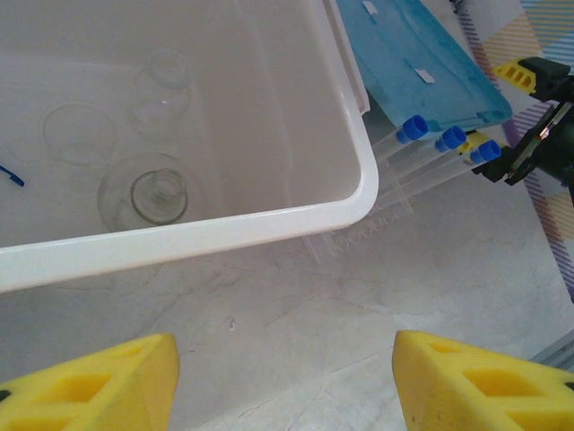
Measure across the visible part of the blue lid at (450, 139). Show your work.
True size ≈ 2.2 cm
Opposite edges: (438, 149), (462, 131)
Size in pixels = √((462 − 438)² + (149 − 131)²) = 30 px
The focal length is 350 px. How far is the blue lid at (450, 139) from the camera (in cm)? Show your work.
Depth = focal length × true size ÷ size in pixels = 350 × 2.2 ÷ 30 = 25.7 cm
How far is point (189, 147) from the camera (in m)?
0.34
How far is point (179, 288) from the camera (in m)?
0.30
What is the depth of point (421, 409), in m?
0.08
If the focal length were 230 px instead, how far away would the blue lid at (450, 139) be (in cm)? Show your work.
Depth = focal length × true size ÷ size in pixels = 230 × 2.2 ÷ 30 = 16.9 cm
